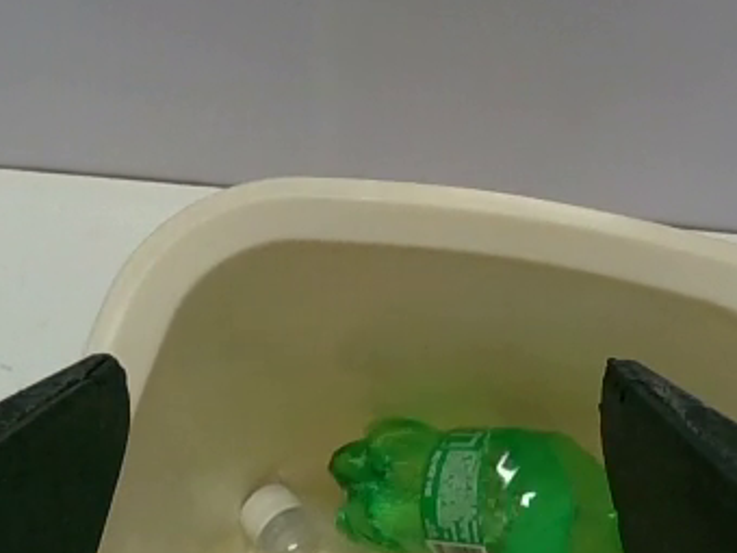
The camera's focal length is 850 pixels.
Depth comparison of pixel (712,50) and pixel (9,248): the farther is pixel (9,248).
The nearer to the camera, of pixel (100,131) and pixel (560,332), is pixel (560,332).
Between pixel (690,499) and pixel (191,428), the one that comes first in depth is pixel (690,499).
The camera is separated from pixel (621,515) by 133 mm.
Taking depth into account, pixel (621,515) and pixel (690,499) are 33 mm apart.
